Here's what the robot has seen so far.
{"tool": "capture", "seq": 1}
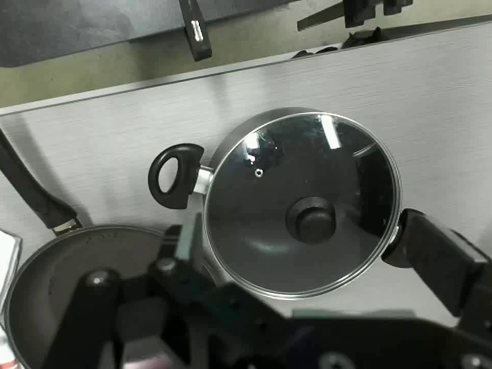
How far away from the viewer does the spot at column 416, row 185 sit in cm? 58.9 centimeters.
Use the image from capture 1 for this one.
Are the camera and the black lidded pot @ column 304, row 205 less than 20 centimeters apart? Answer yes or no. No.
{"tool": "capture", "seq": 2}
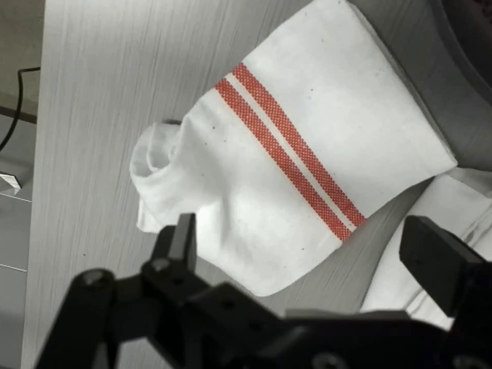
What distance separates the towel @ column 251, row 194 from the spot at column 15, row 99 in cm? 108.1 centimeters.
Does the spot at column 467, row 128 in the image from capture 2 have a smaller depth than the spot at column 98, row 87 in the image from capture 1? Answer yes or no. Yes.
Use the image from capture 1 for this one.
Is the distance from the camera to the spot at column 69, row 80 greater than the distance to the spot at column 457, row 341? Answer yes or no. Yes.
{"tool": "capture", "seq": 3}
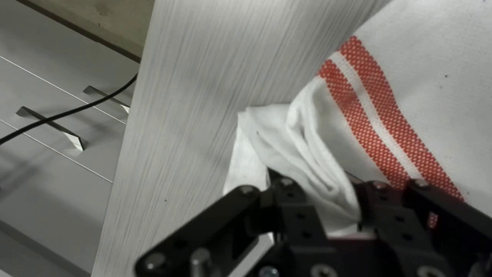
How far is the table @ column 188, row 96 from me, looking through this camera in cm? 18.4 centimeters.
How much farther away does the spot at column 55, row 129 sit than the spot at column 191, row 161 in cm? 38.7 centimeters.
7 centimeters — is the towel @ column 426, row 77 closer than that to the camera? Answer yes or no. No.
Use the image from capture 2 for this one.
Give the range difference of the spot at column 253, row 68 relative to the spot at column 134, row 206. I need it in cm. -5.8 centimeters.
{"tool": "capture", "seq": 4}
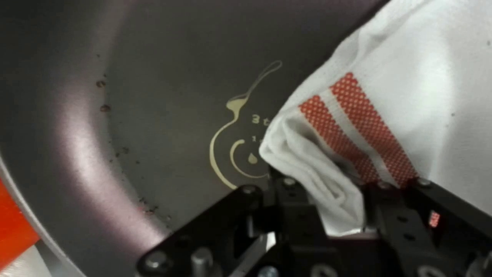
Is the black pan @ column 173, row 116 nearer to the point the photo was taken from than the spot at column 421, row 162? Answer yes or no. No.
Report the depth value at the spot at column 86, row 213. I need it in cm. 22.1 centimeters.
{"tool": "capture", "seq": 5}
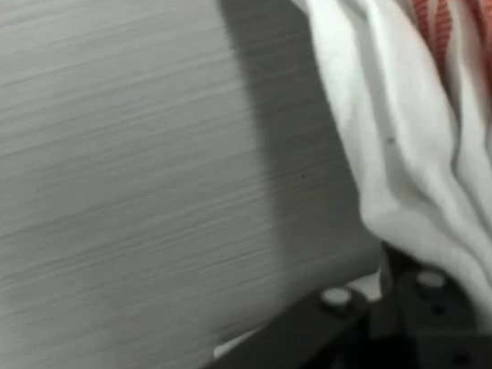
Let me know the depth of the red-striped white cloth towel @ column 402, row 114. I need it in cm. 13.9 centimeters.
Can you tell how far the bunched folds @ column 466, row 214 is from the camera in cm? 13.1 centimeters.
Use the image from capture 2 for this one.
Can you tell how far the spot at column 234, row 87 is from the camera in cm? 23.5 centimeters.
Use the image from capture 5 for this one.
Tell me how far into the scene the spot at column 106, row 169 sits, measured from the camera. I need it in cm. 25.2 centimeters.
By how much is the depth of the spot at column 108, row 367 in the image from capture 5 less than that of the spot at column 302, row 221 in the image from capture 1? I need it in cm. 14.1 centimeters.
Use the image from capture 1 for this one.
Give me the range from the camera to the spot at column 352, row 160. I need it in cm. 46.4 centimeters.
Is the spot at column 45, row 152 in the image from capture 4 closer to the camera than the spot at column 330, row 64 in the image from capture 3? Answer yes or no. No.
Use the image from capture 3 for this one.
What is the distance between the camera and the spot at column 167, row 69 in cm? 18.0 centimeters.
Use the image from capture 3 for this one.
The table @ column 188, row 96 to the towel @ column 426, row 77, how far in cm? 13.3 centimeters.
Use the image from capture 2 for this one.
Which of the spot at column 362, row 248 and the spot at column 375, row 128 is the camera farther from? The spot at column 362, row 248.
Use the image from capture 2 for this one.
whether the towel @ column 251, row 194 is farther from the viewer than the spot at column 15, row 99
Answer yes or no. No.
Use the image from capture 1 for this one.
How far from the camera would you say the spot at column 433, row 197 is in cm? 60.0 centimeters.
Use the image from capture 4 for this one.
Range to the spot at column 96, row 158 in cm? 21.7 centimeters.
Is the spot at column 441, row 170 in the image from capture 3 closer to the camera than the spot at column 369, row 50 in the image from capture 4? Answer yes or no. No.
